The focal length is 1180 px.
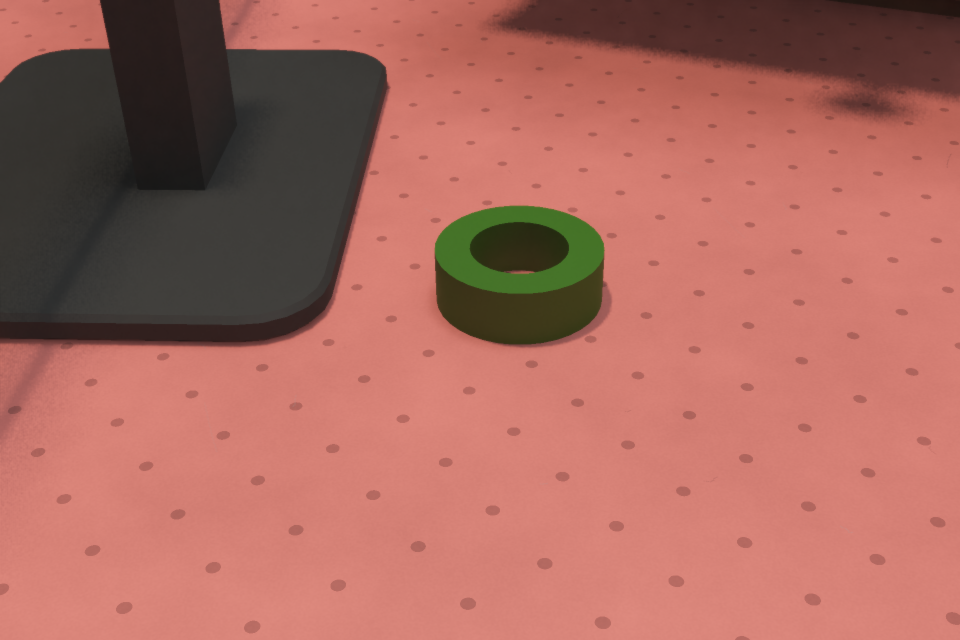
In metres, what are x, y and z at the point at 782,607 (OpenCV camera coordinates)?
(0.072, 0.068, 0.279)

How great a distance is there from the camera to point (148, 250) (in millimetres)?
398

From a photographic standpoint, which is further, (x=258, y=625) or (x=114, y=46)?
(x=114, y=46)

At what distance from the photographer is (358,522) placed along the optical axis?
0.30m

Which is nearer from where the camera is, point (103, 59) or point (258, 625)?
point (258, 625)

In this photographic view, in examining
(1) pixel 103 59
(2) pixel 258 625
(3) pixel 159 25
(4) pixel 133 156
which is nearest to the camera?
(2) pixel 258 625

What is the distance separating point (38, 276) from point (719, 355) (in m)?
0.22

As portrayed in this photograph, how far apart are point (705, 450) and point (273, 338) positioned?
0.14 meters

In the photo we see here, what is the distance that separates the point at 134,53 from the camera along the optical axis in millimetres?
403

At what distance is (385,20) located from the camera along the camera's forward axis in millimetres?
600

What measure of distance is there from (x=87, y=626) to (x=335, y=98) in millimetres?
277

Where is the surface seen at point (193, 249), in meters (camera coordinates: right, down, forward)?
(-0.097, -0.024, 0.398)

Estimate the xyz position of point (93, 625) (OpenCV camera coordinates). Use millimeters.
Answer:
(-91, 72, 278)

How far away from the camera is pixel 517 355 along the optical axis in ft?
1.19

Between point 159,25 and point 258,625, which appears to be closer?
point 258,625

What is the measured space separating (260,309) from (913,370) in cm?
20.0

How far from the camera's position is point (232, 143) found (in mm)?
464

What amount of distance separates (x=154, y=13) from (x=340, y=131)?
9.7 centimetres

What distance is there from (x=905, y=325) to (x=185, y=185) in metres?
0.25

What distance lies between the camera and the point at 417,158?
0.47m

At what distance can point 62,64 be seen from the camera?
53.2cm

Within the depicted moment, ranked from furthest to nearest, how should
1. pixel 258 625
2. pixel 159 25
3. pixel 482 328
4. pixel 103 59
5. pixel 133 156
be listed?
1. pixel 103 59
2. pixel 133 156
3. pixel 159 25
4. pixel 482 328
5. pixel 258 625

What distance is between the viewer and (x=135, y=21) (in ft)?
1.30
